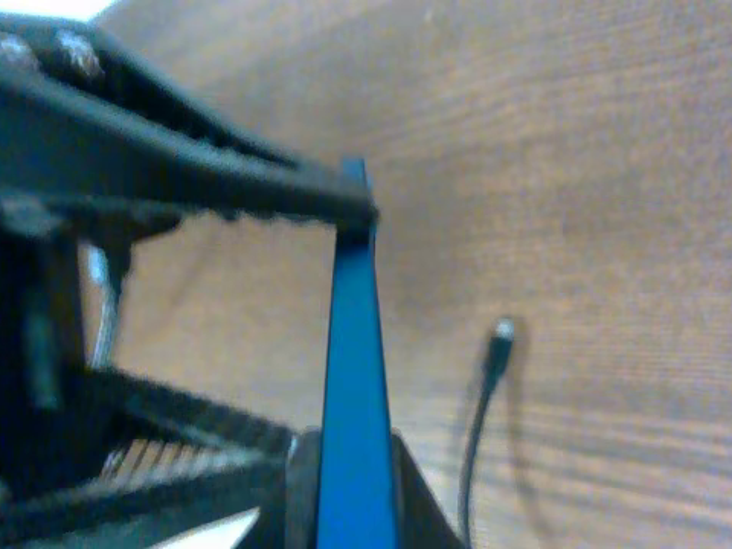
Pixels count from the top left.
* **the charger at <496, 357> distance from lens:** 9 inches
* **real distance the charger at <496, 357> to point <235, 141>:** 7 inches
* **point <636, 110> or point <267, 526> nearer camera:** point <267, 526>
